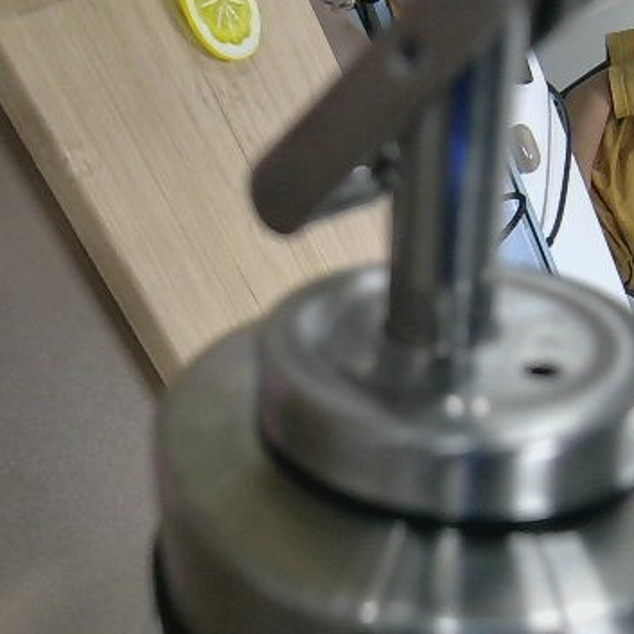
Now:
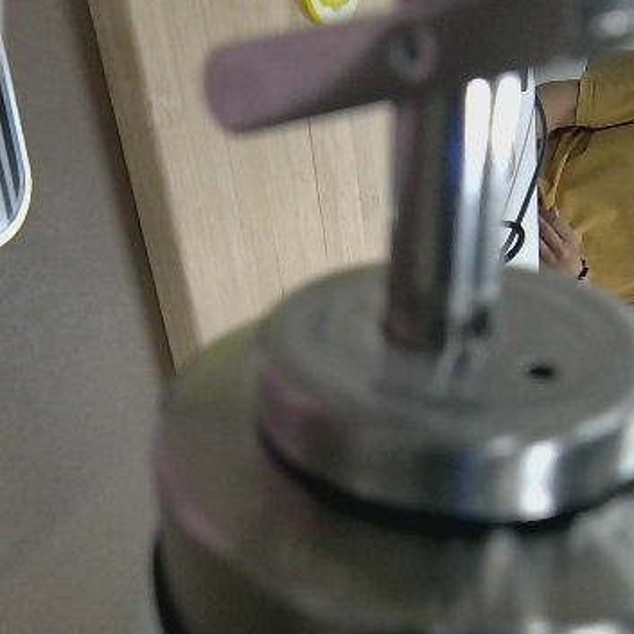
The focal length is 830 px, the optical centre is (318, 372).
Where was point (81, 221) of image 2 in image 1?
[34, 272]
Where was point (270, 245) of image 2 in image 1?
[227, 257]
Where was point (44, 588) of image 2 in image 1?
[76, 589]
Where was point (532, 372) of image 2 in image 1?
moved
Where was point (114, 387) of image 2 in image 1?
[104, 406]
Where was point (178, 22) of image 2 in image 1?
[77, 89]
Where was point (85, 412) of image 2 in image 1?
[79, 431]
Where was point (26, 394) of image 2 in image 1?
[15, 422]
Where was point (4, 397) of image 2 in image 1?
out of view
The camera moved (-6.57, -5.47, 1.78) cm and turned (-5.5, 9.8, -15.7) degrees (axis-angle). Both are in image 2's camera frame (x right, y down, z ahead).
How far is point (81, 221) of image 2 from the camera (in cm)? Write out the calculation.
Same point in image 1: (34, 272)
Lens distortion: small
Corrected for the turn = (34, 272) rotated by (5.5, -9.8, 15.7) degrees = (-88, 78)
Parallax in x = -88 - 81 = -169 px
Pixels from centre = -88 - 318 = -406 px
Depth = (focal length * move right - pixels from centre * move ahead) / parallax = (830 * (-6.57) - (-406) * 1.78) / (-169) = (-5453.1 - (-722.68)) / (-169) = -4730.42 / (-169) = 28.0 cm
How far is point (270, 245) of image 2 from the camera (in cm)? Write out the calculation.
Same point in image 1: (227, 257)
Lens distortion: small
Corrected for the turn = (227, 257) rotated by (5.5, -9.8, 15.7) degrees = (126, 129)
Parallax in x = 126 - 270 = -144 px
Pixels from centre = 126 - 318 = -192 px
Depth = (focal length * move right - pixels from centre * move ahead) / parallax = (830 * (-6.57) - (-192) * 1.78) / (-144) = (-5453.1 - (-341.76)) / (-144) = -5111.34 / (-144) = 35.5 cm
